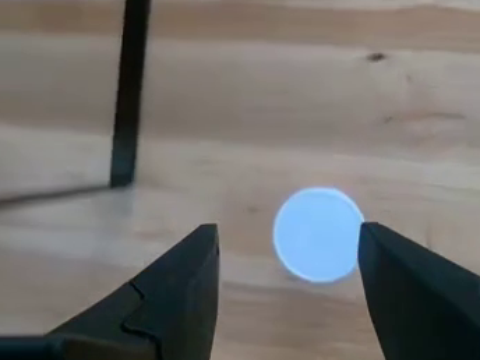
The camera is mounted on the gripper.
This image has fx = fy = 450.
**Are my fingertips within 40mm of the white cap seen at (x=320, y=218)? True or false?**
true

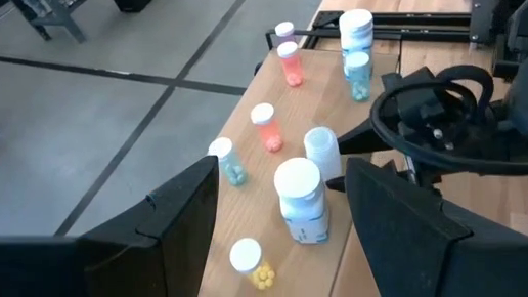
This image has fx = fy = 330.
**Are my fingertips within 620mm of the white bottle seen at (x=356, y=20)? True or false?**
true

